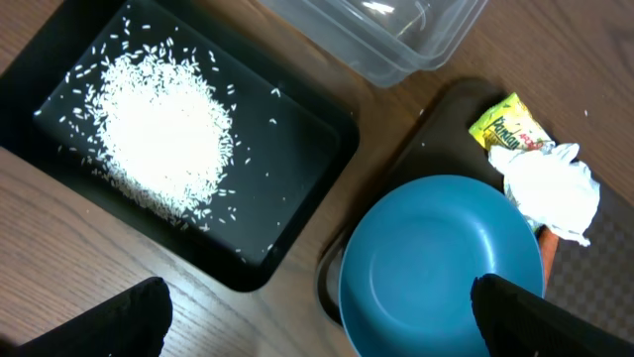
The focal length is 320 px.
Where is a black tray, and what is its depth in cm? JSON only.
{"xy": [300, 149], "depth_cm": 32.5}
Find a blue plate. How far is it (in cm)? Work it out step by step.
Pixel: (443, 233)
Opposite edges: (343, 266), (542, 266)
Size in the image = 542 − 343 = 199 px
Actual size ≈ 19.2 cm
Depth = focal length × actual size / size in the image = 320 × 19.2 / 199 = 30.9 cm
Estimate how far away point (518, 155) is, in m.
0.33
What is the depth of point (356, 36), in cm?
27.0
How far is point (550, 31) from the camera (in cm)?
37.7
